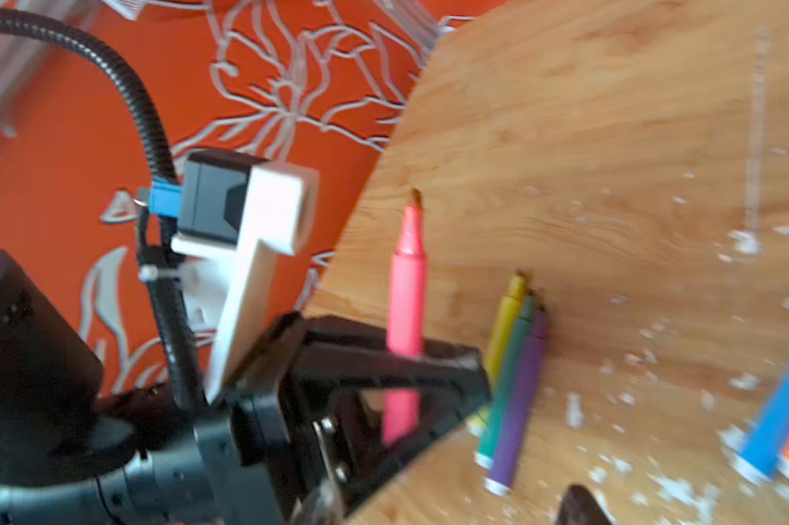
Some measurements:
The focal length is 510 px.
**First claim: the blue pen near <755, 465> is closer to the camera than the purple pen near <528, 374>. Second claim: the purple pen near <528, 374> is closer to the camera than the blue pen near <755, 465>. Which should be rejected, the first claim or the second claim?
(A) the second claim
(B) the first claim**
A

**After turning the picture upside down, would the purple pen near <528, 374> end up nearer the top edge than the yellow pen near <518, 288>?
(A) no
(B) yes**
B

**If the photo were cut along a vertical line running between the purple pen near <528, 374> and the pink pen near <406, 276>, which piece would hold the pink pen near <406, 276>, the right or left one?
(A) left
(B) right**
A

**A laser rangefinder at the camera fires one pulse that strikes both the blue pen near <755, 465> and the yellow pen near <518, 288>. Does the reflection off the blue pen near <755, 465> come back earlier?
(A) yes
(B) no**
A

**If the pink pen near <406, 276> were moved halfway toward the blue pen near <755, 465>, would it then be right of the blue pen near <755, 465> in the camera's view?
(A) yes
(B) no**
B

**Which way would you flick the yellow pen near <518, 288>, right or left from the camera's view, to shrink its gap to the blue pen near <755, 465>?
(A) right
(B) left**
A

